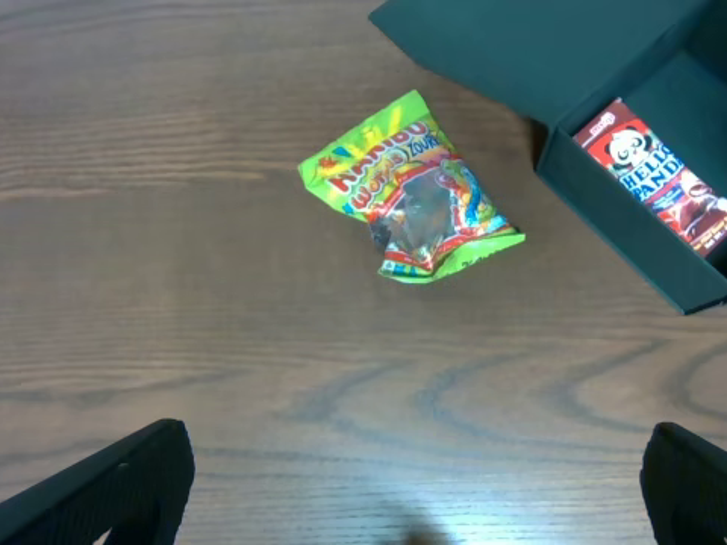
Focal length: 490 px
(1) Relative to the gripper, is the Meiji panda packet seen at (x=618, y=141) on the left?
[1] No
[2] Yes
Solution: 1
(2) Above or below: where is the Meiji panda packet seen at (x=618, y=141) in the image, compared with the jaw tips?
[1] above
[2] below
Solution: 1
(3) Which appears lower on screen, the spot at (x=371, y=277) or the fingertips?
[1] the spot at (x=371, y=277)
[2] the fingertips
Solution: 2
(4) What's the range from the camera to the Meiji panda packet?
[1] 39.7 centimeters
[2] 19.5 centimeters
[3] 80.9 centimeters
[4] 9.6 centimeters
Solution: 1
